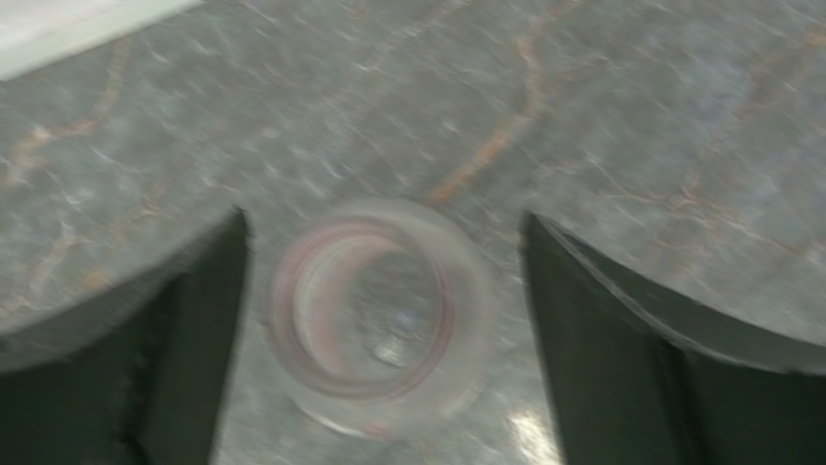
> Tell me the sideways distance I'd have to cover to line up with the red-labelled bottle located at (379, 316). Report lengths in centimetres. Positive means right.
-0.5
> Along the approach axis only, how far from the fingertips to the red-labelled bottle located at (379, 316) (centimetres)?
5.6
